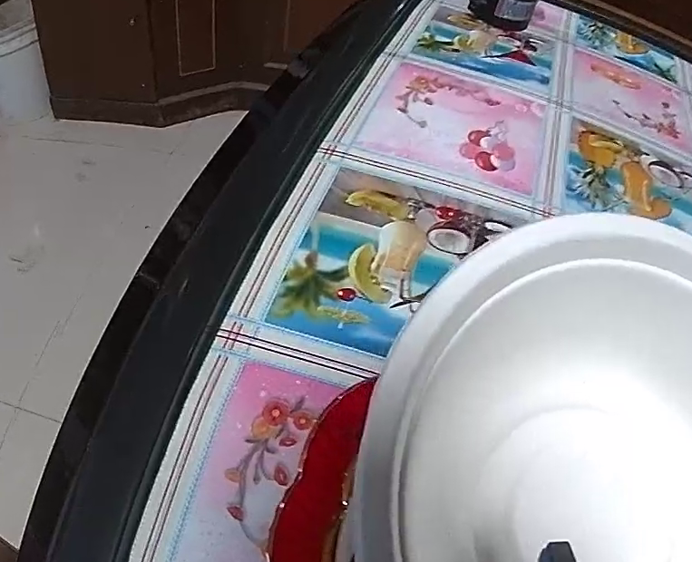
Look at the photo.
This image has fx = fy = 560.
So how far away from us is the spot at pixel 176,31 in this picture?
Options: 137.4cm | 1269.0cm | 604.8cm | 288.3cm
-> 137.4cm
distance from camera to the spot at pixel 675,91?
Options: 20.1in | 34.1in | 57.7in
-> 20.1in
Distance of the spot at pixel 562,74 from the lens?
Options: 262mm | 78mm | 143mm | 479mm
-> 479mm
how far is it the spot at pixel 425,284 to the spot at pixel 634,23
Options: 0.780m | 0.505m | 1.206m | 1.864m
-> 1.206m
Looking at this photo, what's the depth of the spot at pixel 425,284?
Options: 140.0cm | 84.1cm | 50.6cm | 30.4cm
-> 30.4cm
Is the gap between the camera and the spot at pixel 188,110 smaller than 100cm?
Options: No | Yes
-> No
